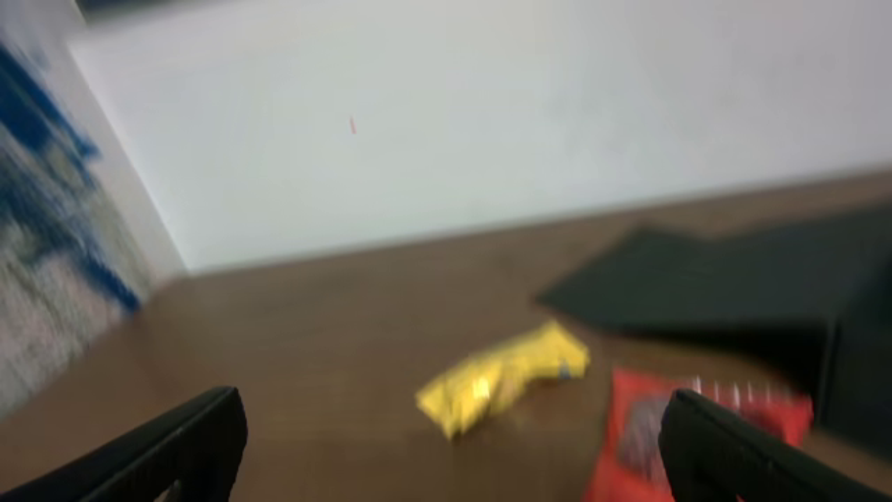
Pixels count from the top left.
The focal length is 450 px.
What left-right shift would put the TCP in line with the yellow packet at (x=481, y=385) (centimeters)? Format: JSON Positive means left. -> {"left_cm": -2.3}
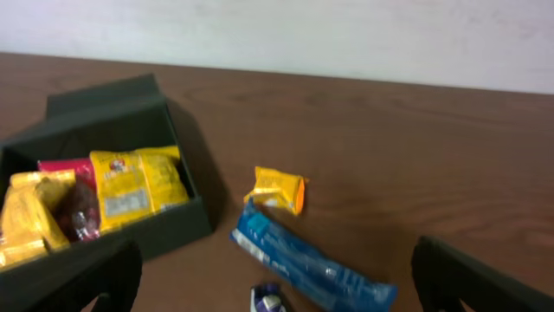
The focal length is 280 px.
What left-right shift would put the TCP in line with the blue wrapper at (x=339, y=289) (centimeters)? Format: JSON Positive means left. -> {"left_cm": -6.0}
